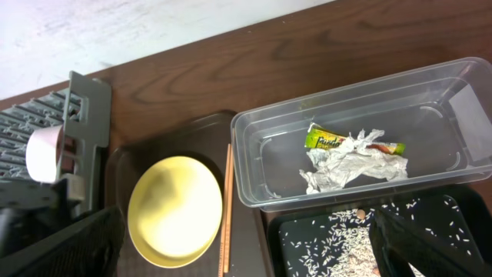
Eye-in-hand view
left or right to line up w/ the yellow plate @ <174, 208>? My answer: left.
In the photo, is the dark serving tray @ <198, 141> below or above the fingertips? In the photo, the dark serving tray @ <198, 141> is above the fingertips.
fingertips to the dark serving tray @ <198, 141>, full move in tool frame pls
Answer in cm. Move 8.9 centimeters to the left, 13.4 centimeters down and 35.9 centimeters forward.
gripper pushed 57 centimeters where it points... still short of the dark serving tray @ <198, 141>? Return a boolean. False
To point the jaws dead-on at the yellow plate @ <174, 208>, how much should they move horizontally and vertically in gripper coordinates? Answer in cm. The in-plane displacement from the gripper axis to the yellow plate @ <174, 208> amounts to 12.6 centimeters to the left and 23.2 centimeters down.
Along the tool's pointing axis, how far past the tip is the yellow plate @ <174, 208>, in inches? Still 11.1 inches.
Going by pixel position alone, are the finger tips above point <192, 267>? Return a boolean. True.
